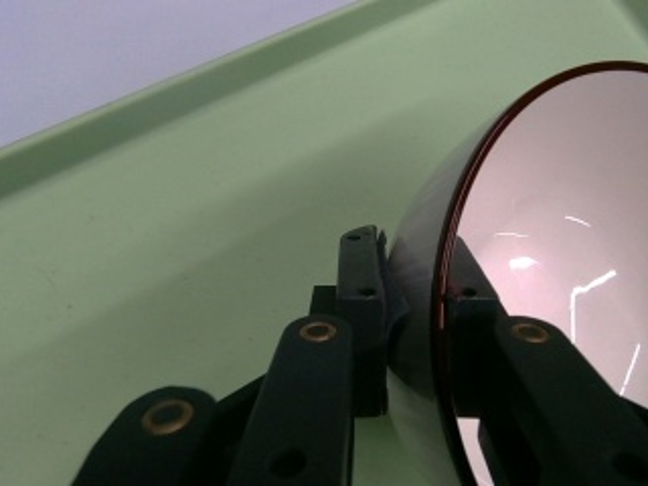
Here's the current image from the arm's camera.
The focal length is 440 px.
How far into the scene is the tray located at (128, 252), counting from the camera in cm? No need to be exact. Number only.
13
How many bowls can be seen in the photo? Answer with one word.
One
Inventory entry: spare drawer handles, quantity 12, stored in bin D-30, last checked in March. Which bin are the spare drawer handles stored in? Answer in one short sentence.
The spare drawer handles are stored in bin D-30.
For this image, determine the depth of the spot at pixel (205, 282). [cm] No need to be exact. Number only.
14
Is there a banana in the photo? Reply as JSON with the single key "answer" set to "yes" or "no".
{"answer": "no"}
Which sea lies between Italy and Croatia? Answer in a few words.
The Adriatic Sea
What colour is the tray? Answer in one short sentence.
The tray is light green.
